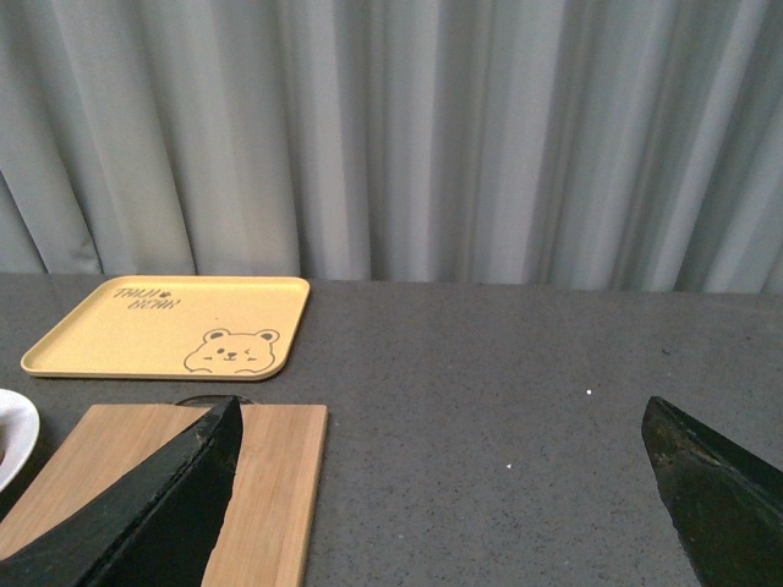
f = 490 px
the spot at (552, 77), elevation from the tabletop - 29 cm
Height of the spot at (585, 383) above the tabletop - 0 cm
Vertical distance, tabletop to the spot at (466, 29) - 34 cm
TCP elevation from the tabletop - 28 cm
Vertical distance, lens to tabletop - 35 cm
